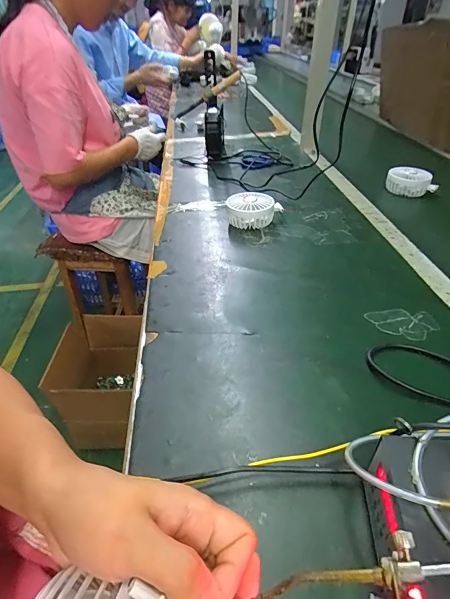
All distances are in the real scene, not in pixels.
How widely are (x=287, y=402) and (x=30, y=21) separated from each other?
0.87 m

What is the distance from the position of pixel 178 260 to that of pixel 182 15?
224.1cm

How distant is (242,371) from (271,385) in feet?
0.12

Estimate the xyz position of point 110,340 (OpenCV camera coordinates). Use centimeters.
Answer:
(-36.9, 13.2, 117.9)

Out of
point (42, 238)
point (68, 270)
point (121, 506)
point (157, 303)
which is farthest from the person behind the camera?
point (42, 238)

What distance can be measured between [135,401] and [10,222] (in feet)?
7.12

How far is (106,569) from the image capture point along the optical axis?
0.17 m

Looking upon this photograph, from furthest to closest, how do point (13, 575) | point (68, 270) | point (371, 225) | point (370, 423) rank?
point (68, 270), point (371, 225), point (370, 423), point (13, 575)

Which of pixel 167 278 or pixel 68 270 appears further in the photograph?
pixel 68 270

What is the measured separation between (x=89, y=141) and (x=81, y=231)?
0.22 m

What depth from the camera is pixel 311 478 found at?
1.029 feet

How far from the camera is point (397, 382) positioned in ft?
1.25

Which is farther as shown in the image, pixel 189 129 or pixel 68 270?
pixel 189 129

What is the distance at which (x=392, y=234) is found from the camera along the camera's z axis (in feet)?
2.08

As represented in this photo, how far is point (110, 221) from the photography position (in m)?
0.94

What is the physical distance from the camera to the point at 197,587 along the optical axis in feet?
0.54

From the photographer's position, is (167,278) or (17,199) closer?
(167,278)

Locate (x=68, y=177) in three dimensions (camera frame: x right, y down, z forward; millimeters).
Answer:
(-368, -288, 858)

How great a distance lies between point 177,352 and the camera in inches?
17.24

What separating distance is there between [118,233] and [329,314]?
25.66 inches

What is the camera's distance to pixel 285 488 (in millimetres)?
309

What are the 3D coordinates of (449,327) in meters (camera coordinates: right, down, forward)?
(0.277, 0.034, 0.452)

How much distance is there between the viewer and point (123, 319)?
1.14m
